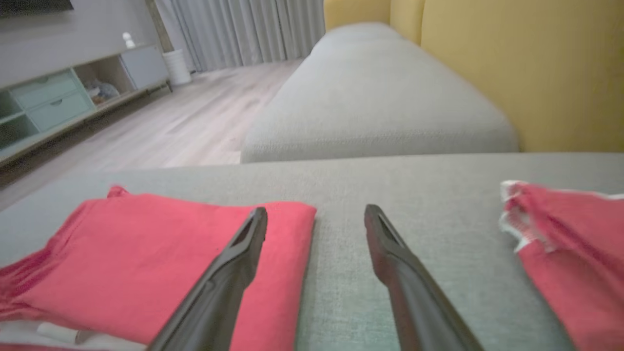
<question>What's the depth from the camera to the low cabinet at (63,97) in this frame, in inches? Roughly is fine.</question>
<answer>62 in</answer>
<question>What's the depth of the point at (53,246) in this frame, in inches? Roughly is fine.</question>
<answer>7 in</answer>
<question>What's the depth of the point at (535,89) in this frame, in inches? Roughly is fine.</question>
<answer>16 in</answer>
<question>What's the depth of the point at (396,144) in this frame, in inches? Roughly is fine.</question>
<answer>17 in</answer>
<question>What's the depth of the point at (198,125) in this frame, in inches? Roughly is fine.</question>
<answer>64 in</answer>
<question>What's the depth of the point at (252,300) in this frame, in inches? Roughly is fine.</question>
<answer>6 in</answer>
